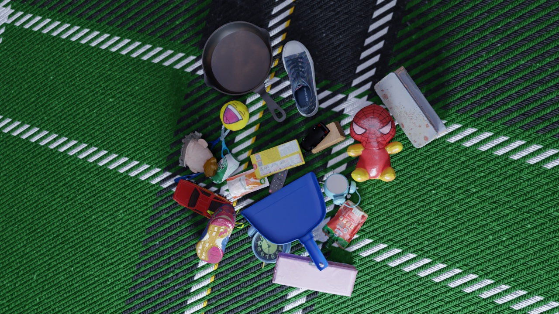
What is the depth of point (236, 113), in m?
1.22
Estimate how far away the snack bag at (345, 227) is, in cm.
116.5
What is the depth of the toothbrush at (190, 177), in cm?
128.3
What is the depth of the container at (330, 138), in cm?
116.9
